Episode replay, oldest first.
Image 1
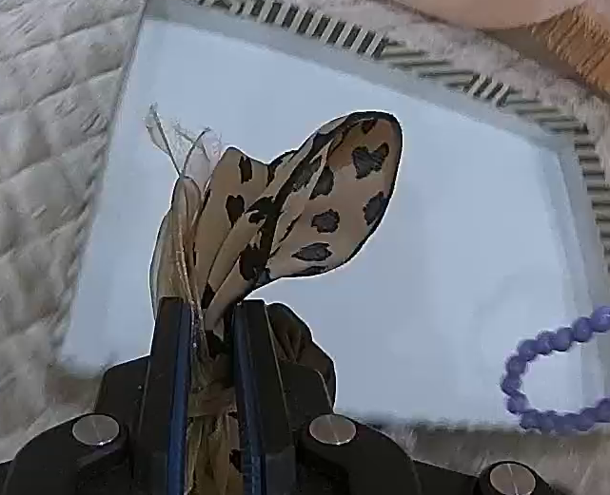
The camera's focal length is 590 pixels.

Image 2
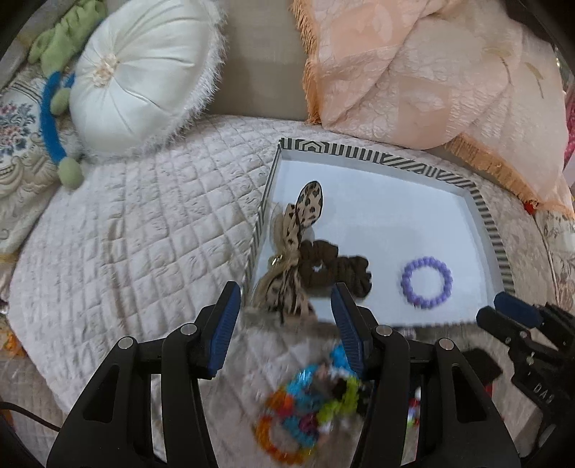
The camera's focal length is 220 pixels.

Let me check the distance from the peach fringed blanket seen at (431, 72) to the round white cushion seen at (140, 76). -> 18.9 inches
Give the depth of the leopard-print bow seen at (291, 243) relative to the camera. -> 8.1 inches
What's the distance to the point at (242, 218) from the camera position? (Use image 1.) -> 5.1 inches
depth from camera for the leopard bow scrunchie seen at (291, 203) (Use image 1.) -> 4.9 inches
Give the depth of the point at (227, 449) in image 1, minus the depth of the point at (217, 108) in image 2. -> -12.1 inches
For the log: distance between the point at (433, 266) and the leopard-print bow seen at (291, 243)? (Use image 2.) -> 6.7 inches
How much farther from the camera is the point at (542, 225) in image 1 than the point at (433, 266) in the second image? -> 6.5 inches
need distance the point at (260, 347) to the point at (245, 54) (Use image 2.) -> 18.7 inches
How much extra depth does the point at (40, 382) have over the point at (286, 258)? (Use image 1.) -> 3.4 inches
